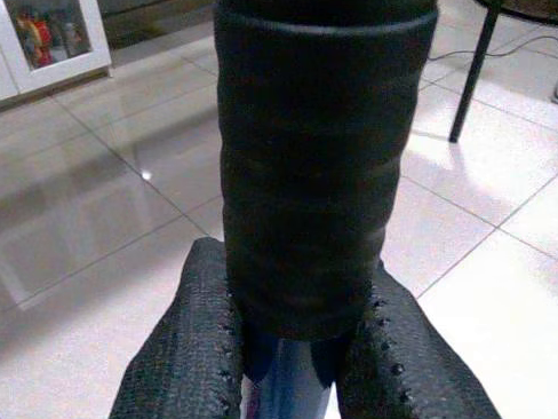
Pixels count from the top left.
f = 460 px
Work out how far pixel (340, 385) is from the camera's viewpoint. Its depth is about 3.3 inches.
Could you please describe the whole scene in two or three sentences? A black, ridged cylindrical object, with a shiny bluish part below it, is held between two dark, textured gripper fingers in the foreground. Behind it is a glossy floor of pale tiles that reflects the light. A white cabinet with a glass panel stands at the upper left, and a thin dark leg and a cable can be seen at the upper right.
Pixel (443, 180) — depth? That's 46.0 inches.
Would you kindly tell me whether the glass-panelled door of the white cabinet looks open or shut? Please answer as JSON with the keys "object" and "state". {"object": "glass-panelled cabinet door", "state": "shut"}
